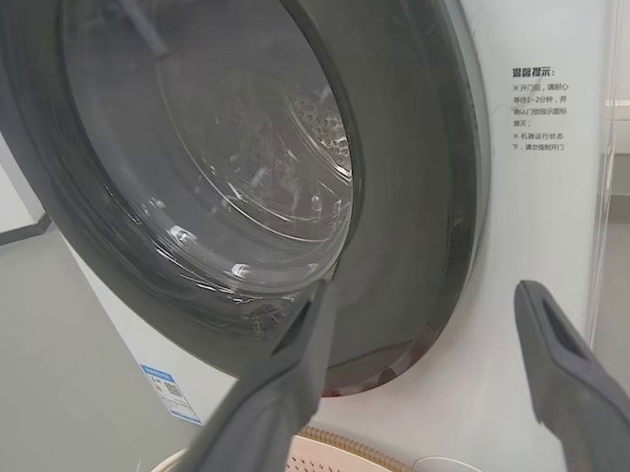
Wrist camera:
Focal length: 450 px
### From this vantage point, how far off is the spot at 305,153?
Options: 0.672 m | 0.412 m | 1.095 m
0.412 m

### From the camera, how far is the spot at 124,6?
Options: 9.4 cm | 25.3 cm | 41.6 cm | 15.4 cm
41.6 cm

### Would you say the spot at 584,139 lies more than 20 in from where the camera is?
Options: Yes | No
No

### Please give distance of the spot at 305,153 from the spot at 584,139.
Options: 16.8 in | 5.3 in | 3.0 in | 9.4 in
9.4 in

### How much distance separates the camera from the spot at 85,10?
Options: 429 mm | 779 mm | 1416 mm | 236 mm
429 mm

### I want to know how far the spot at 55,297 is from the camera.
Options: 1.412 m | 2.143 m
1.412 m

